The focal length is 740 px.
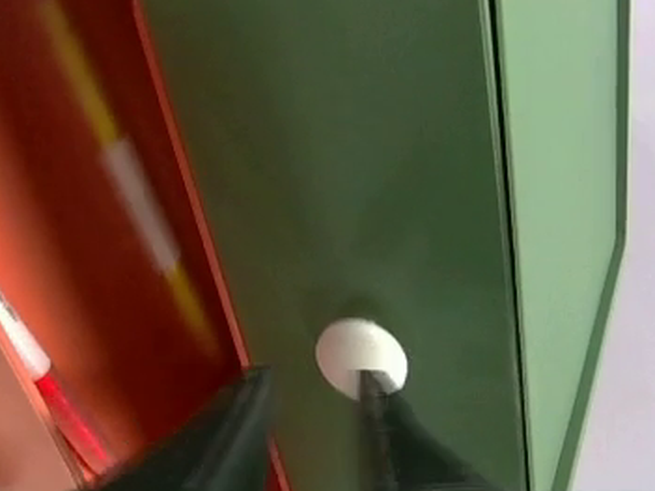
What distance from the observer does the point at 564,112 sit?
18.5cm

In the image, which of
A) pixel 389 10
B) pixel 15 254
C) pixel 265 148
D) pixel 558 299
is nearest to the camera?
pixel 389 10

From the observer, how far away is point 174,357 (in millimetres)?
267

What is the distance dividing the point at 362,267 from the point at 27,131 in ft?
0.371

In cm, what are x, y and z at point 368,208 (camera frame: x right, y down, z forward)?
(0.9, -0.8, 15.3)

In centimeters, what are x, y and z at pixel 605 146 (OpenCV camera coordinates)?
(10.4, -3.7, 27.5)

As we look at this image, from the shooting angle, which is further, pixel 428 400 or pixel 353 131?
pixel 428 400

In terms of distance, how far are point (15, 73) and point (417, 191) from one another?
5.00 inches

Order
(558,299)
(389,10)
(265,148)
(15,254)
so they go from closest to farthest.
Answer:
(389,10) → (265,148) → (558,299) → (15,254)

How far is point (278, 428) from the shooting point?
0.663ft

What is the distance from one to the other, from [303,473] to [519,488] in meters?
0.064

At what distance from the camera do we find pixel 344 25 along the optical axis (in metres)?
0.135

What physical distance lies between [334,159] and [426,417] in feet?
0.223

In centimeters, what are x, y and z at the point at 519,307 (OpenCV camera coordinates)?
(4.0, 1.3, 15.1)

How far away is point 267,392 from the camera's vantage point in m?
0.147

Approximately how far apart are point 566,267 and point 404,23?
3.92 inches

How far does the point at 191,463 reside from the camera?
0.299ft

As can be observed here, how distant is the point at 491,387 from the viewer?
16.4 cm

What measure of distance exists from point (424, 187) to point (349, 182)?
0.016 metres

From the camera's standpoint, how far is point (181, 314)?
0.269 metres

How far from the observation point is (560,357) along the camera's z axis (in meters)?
0.199

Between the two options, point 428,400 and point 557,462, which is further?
point 557,462

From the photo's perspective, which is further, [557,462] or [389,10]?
[557,462]
